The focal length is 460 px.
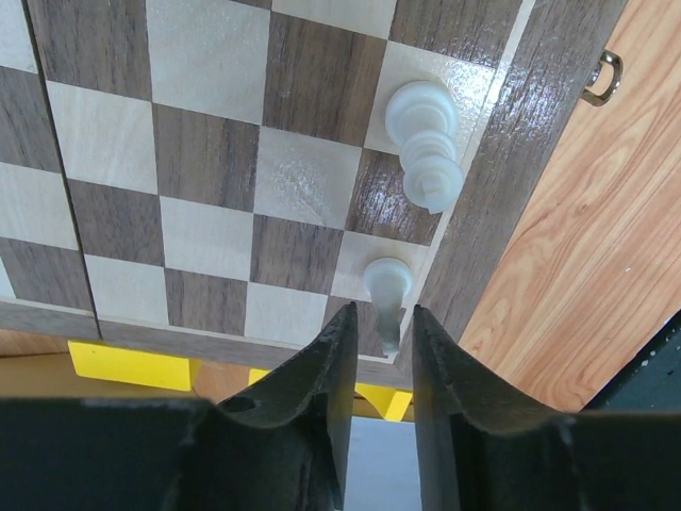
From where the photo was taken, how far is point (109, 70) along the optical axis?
0.129 metres

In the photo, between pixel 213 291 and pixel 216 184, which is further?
pixel 213 291

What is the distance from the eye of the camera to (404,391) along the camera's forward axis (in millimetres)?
210

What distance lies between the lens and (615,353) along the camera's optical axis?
21.8 cm

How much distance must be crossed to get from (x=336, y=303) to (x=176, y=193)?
0.068 m

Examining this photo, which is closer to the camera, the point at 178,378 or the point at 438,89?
the point at 438,89

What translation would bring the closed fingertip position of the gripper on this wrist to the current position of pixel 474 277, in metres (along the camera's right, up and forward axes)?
(0.034, 0.011, 0.016)

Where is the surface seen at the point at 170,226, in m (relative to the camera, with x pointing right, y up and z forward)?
(-0.056, 0.010, 0.160)

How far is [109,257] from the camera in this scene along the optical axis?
0.562 ft

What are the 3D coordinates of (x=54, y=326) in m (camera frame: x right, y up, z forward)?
(-0.115, -0.029, 0.197)

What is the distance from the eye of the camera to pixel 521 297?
20.0 cm

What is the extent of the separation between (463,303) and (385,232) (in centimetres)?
4.5

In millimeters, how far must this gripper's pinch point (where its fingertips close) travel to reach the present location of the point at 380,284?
11

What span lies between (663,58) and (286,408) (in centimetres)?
15.2

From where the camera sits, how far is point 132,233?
164 millimetres

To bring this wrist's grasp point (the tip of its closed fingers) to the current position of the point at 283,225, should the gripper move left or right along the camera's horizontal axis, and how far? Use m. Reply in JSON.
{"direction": "left", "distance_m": 0.033}

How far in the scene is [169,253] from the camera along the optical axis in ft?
0.551

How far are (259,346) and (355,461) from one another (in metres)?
0.144

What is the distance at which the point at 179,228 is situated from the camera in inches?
6.31

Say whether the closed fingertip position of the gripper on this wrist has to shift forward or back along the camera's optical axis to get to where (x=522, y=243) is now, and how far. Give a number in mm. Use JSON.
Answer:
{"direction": "forward", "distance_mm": 33}

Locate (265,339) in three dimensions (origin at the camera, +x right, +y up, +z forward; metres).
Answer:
(-0.030, -0.034, 0.192)

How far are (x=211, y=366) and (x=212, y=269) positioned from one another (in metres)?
0.096

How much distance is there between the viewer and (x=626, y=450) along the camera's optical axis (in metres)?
0.030

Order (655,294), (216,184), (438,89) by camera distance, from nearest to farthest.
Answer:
(438,89) → (216,184) → (655,294)

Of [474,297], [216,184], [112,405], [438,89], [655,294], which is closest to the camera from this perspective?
[112,405]
